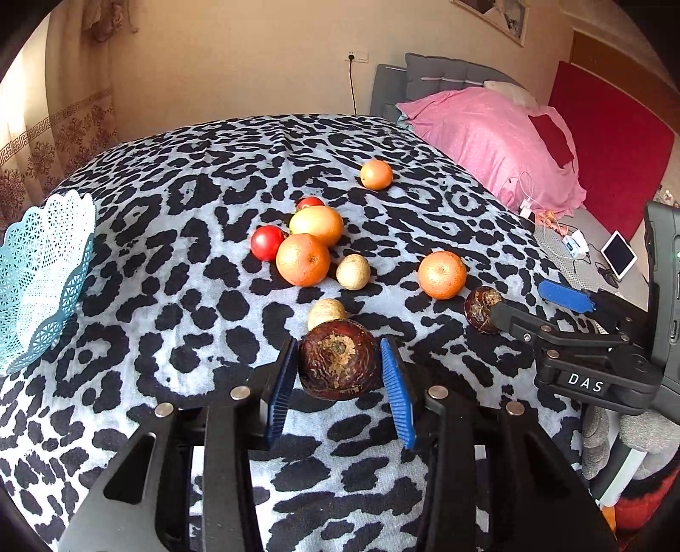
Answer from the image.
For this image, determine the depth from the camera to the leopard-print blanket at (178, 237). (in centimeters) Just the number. 21.2
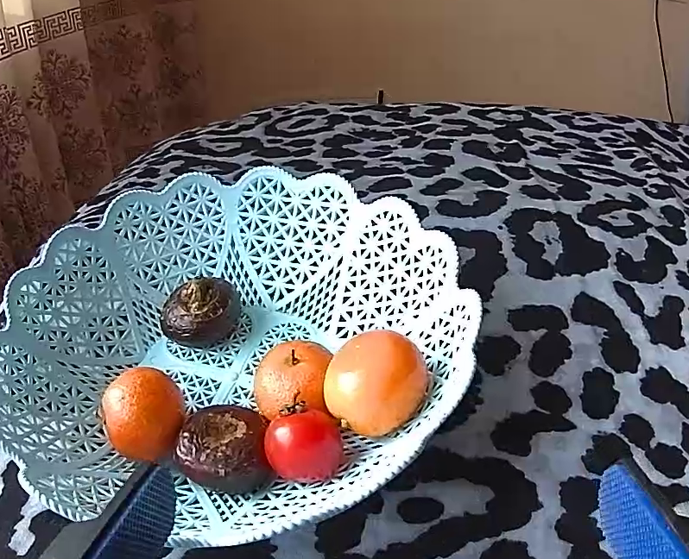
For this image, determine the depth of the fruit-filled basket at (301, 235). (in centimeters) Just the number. 29.6
